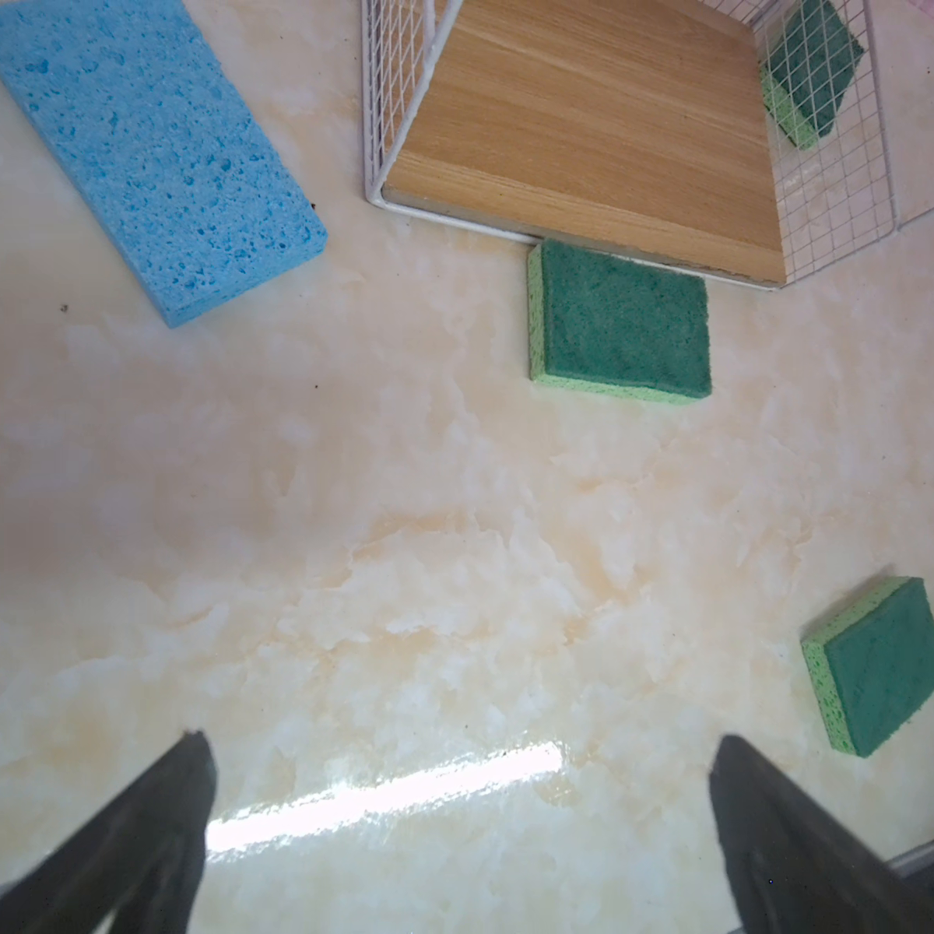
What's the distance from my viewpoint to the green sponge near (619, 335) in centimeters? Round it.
29 cm
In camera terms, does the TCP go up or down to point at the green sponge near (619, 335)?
Up
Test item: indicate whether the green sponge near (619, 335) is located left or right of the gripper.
Right
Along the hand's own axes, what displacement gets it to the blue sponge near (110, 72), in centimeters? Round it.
14 cm left, 12 cm up and 19 cm forward
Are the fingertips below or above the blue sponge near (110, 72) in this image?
Below
